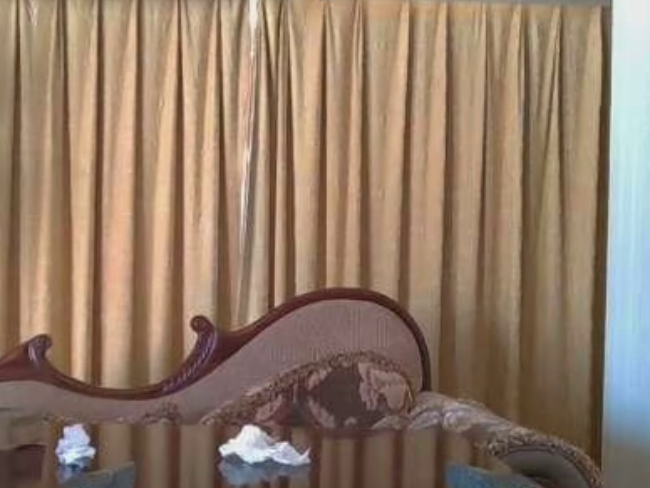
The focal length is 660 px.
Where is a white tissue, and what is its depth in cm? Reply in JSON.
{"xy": [255, 446], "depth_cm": 89.6}
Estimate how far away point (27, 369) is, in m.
2.272
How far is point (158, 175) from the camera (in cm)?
278.3
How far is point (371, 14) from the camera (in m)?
2.836
